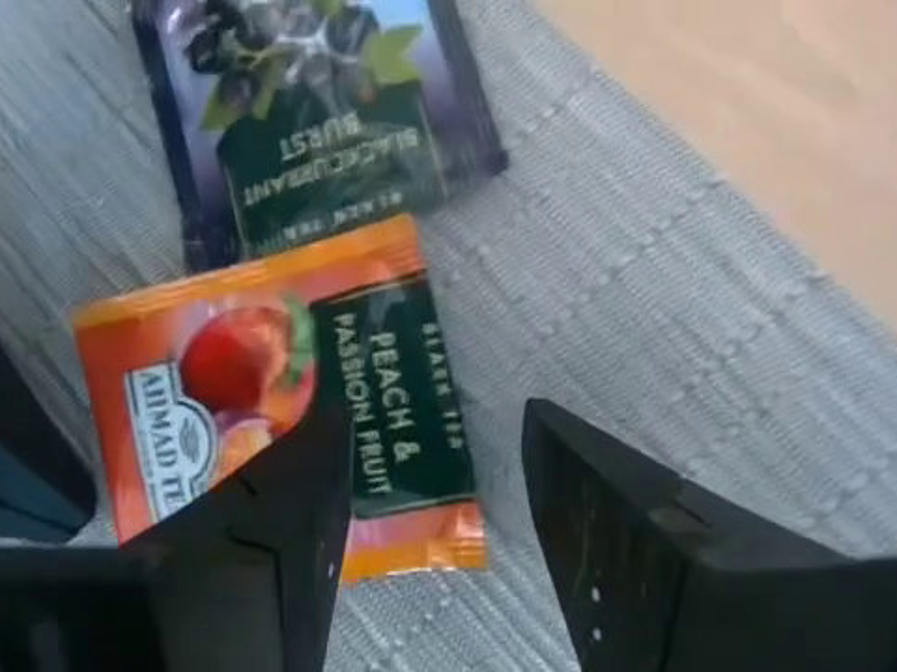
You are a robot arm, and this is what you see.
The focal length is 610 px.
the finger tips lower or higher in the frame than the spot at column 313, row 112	Lower
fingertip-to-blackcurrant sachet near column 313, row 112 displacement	Left 3 centimetres; up 5 centimetres; forward 3 centimetres
